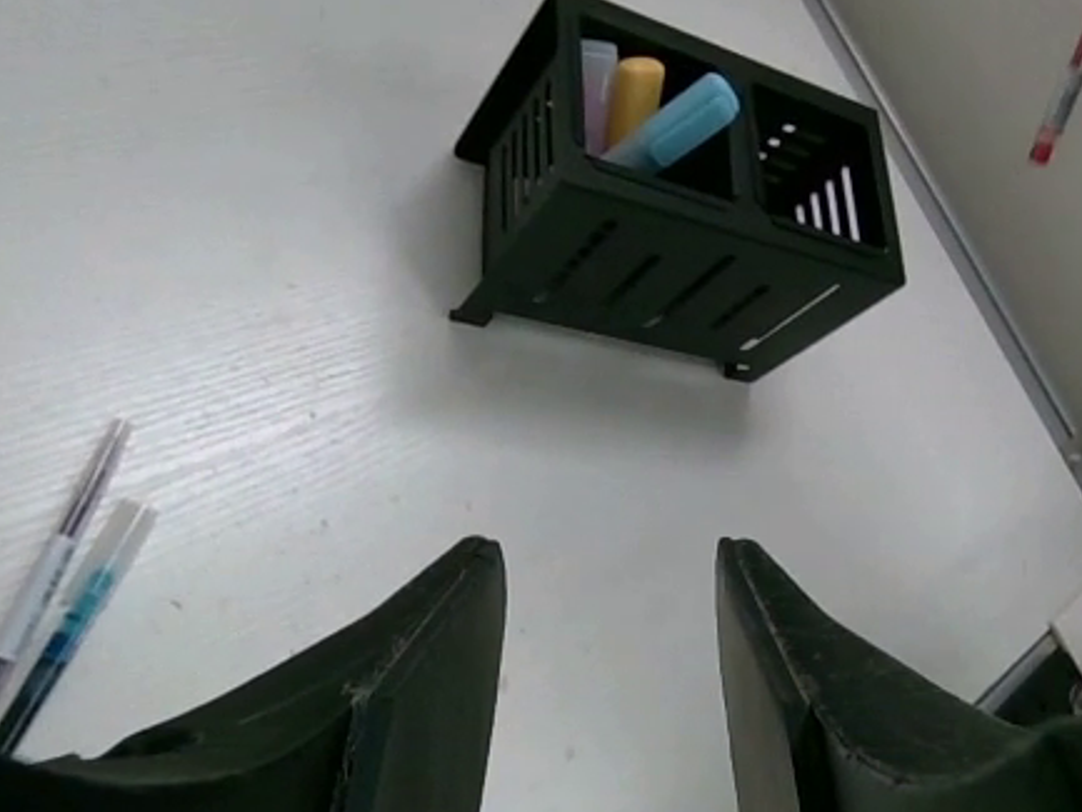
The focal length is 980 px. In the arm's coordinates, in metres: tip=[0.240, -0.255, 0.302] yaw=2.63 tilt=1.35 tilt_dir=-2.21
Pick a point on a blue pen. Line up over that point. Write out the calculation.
Blue pen: pixel (126, 533)
Spot straight below the gripper: (257, 758)
Gap right in the picture ~ -0.063 m
Gap up in the picture ~ 0.081 m
Picture right, in the arm's axes = (cos(yaw), sin(yaw)) = (cos(2.63), sin(2.63)) = (-0.872, 0.490)
Picture up, in the arm's axes = (-sin(yaw), cos(yaw)) = (-0.490, -0.872)
Move = gap right * picture right + gap up * picture up = -0.063 * (-0.872, 0.490) + 0.081 * (-0.490, -0.872) = (0.015, -0.102) m
Goal = tip + move = (0.240, -0.255) + (0.015, -0.102) = (0.255, -0.357) m
Distance to move = sqrt(0.015**2 + (-0.102)**2) = 0.103 m
Lined up before the move (within 0.02 m)? 0.103 >= 0.02, so no
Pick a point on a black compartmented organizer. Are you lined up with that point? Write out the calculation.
Black compartmented organizer: pixel (730, 258)
Spot straight below the gripper: (257, 758)
Gap right in the picture ~ 0.154 m
Gap up in the picture ~ 0.217 m
Picture right, in the arm's axes = (cos(yaw), sin(yaw)) = (cos(2.63), sin(2.63)) = (-0.872, 0.490)
Picture up, in the arm's axes = (-sin(yaw), cos(yaw)) = (-0.490, -0.872)
Move = gap right * picture right + gap up * picture up = 0.154 * (-0.872, 0.490) + 0.217 * (-0.490, -0.872) = (-0.241, -0.114) m
Goal = tip + move = (0.240, -0.255) + (-0.241, -0.114) = (-0.001, -0.369) m
Distance to move = sqrt((-0.241)**2 + (-0.114)**2) = 0.267 m
Lined up (within 0.02 m)? 0.267 >= 0.02, so no
